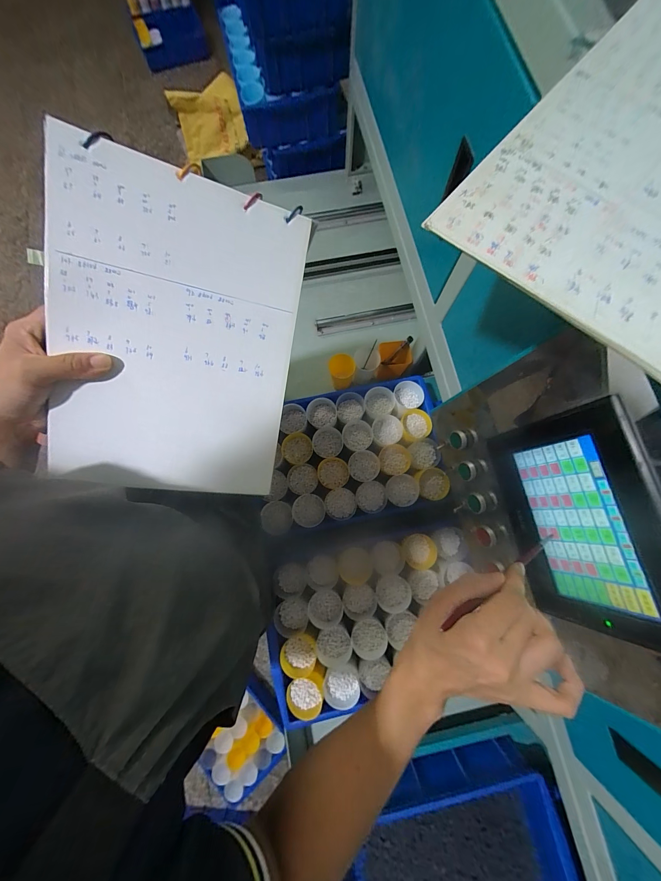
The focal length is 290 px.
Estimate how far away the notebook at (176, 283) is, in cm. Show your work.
Endpoints: (174, 165), (174, 490)
True size ≈ 31.1 cm
Apparent size = 490 − 165 = 325 px
Distance = focal length × true size / apparent size = 290 × 31.1 / 325 = 27.8 cm
